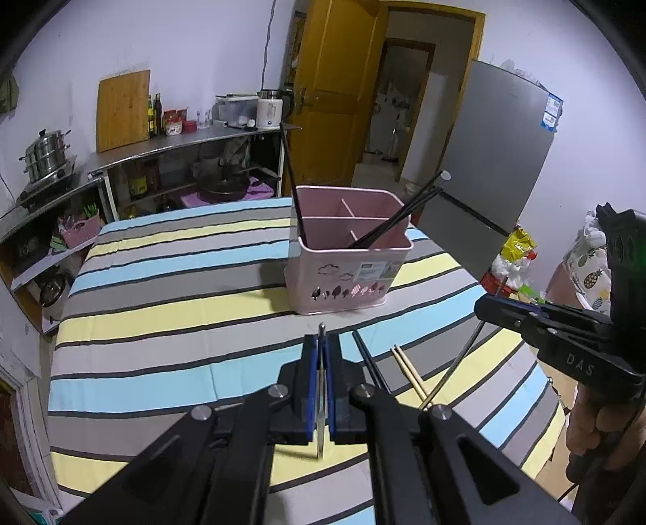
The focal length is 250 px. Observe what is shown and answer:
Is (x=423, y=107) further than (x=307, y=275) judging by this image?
Yes

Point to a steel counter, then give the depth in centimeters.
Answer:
[182,141], 91.3 centimeters

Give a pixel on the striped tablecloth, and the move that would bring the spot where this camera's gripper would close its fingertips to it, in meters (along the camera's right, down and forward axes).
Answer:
[162,323], offset (-0.206, 0.026, 0.144)

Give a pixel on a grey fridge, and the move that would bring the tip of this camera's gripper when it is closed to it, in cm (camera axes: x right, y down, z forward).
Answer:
(497, 154), offset (82.6, -60.8, 69.8)

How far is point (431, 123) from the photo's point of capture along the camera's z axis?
2329 mm

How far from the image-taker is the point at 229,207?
1.735 feet

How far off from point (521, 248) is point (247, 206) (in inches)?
55.70

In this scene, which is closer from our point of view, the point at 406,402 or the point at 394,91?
the point at 406,402

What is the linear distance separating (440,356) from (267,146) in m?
1.67

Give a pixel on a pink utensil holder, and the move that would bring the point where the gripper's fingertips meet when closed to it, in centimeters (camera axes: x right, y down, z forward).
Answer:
(347, 263), offset (3.3, -5.1, 15.7)

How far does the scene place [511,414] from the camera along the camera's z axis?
0.24 m

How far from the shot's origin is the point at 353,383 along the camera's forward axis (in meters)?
0.09

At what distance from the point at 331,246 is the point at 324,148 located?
1.67 meters

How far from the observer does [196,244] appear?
1.320 feet

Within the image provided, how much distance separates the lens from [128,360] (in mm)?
225

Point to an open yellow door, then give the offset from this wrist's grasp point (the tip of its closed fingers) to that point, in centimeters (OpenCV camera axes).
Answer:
(335,89), offset (11.4, -136.5, 125.9)

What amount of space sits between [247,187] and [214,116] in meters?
0.57

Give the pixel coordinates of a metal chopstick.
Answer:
[321,404]

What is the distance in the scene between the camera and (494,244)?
1.02m

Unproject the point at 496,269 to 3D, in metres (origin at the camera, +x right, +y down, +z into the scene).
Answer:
(1.014, -0.043, 1.169)

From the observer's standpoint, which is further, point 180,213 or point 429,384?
point 180,213

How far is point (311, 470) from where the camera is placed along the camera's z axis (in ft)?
0.62

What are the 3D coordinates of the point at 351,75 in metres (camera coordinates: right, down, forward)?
(0.231, -1.490, 1.374)
